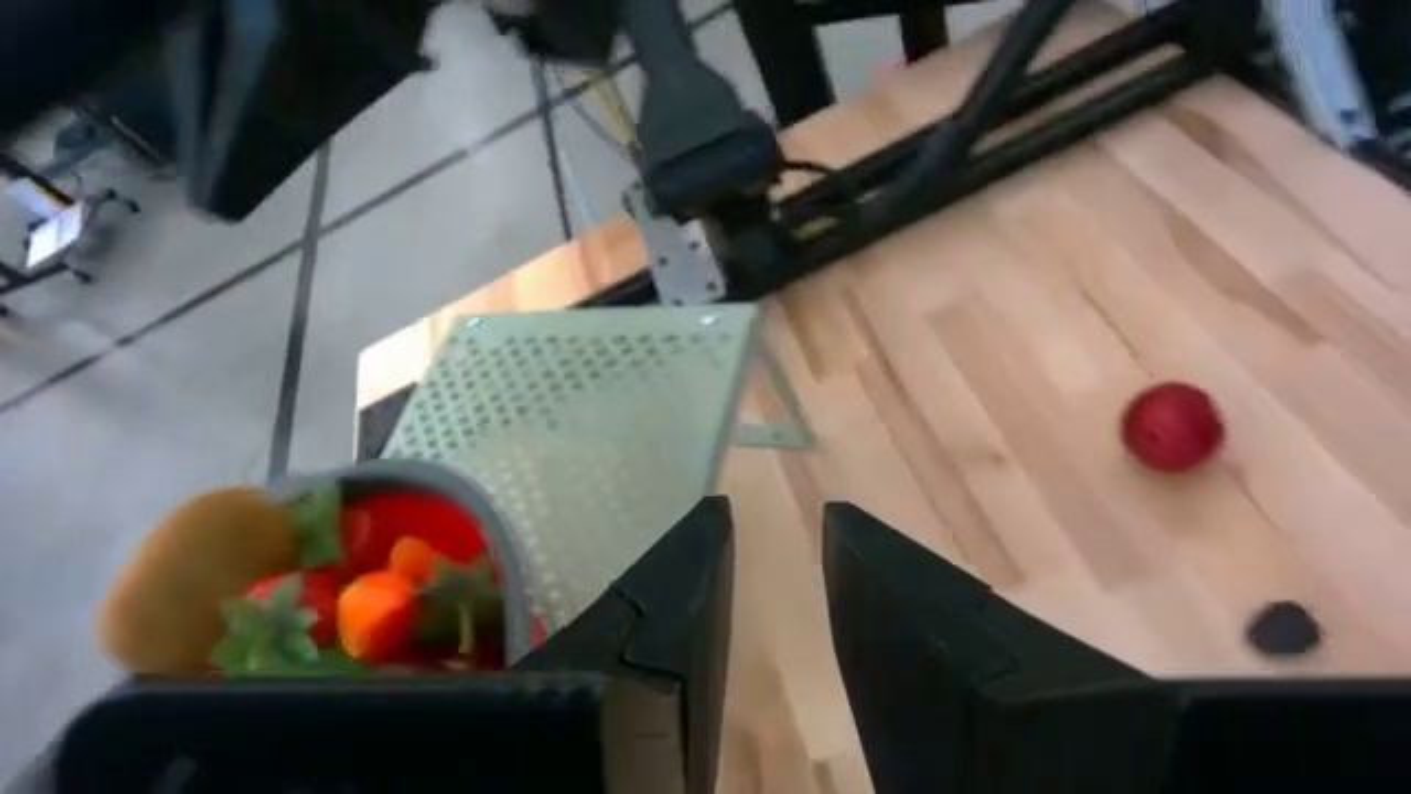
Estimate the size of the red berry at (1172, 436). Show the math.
True span ≈ 4.5 cm
Opposite edges: (1172, 382), (1172, 470)
Apparent span = 470 − 382 = 88 px
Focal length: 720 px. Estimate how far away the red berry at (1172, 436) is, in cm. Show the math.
Depth = focal length × true span ÷ apparent span = 720 × 4.5 ÷ 88 = 36.8 cm
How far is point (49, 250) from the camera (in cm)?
333.6
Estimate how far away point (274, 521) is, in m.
0.275
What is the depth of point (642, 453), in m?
0.352
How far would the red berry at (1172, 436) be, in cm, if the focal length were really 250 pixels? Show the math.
Depth = focal length × true span ÷ apparent span = 250 × 4.5 ÷ 88 = 12.8 cm
